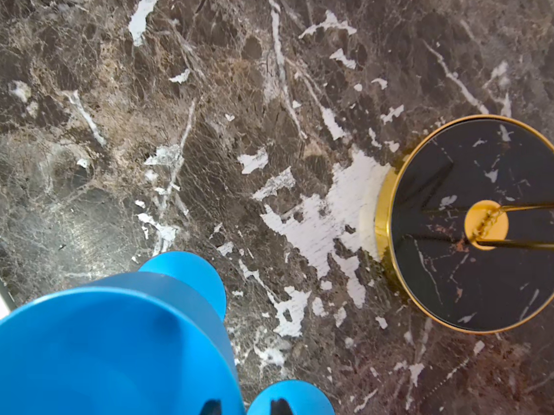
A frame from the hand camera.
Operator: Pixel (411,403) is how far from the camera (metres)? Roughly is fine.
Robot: Approx. 0.27 m
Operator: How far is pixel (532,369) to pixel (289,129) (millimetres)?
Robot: Approx. 277 mm
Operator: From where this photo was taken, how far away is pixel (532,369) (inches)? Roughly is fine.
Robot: Approx. 12 in
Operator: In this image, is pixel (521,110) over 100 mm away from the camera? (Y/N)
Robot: Y
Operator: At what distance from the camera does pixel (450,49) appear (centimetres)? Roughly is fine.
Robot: Approx. 29 cm
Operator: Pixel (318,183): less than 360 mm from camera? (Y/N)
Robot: Y
